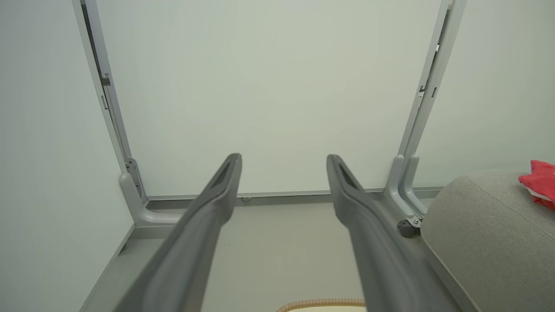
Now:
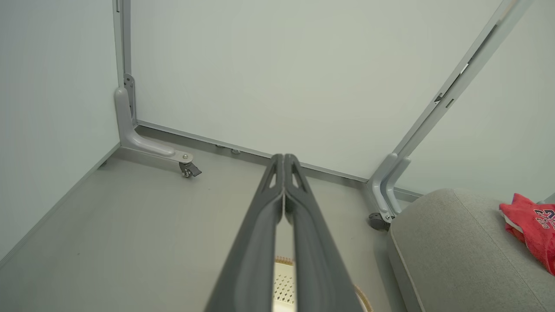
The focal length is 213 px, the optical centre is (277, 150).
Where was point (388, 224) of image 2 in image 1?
[418, 229]
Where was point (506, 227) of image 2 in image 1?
[533, 199]
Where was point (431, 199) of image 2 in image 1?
[449, 192]
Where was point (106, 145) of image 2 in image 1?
[121, 230]
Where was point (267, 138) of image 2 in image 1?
[271, 178]
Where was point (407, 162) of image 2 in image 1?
[416, 159]
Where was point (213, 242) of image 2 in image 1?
[244, 301]
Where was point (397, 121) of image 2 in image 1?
[390, 124]
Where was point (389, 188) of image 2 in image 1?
[408, 190]
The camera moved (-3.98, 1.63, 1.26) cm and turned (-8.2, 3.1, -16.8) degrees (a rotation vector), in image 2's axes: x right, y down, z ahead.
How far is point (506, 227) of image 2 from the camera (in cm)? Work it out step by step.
Match in image 1: (533, 199)
Lens distortion: too large to triangulate
Depth ≈ 42.5 cm
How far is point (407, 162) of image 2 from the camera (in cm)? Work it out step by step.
Match in image 1: (416, 159)
Lens distortion: small
Without the rotation = (416, 159) rotated by (8.2, -3.1, 16.8) degrees = (395, 166)
Disparity in x = 395 - 407 = -12 px
Pixels from centre = 395 - 277 = 118 px
Depth = (focal length × move right - pixels from centre × move ahead) / disparity = (213 × (-3.98) - 118 × 1.26) / (-12) = (-847.74 - 148.68) / (-12) = -996.42 / (-12) = 83.0 cm
